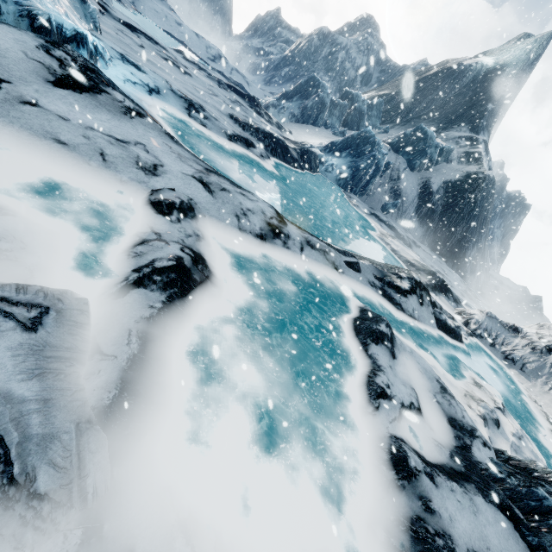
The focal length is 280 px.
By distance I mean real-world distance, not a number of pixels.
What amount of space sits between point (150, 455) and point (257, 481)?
1.19 meters

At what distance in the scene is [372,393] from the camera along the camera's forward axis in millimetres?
4758

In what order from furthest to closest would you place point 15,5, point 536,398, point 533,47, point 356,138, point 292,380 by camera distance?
point 533,47
point 356,138
point 536,398
point 15,5
point 292,380

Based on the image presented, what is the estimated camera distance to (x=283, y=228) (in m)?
7.80

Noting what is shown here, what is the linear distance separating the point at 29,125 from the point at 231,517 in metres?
6.30

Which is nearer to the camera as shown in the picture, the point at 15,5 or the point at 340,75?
the point at 15,5

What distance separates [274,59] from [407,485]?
9387cm

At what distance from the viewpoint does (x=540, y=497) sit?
4184 millimetres

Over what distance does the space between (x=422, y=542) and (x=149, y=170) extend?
7.18 metres

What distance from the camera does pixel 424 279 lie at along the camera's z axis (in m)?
16.0

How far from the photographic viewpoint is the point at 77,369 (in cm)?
254

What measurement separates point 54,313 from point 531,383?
17338 millimetres

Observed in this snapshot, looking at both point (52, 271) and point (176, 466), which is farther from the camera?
point (52, 271)

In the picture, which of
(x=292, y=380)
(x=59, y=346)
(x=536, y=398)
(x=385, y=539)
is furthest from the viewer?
(x=536, y=398)

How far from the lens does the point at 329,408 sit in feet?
14.6

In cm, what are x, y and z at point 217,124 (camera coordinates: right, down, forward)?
(-276, -719, 1310)

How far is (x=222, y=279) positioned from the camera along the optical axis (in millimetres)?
4906

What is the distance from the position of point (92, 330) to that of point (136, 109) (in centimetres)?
664

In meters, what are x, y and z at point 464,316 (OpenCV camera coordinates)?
(9.77, 2.12, 14.31)

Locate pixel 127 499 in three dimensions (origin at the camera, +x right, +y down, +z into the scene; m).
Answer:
(-1.17, 1.76, 2.18)

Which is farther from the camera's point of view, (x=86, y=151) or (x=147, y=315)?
(x=86, y=151)

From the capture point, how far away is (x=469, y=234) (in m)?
32.4

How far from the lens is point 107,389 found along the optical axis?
2514mm
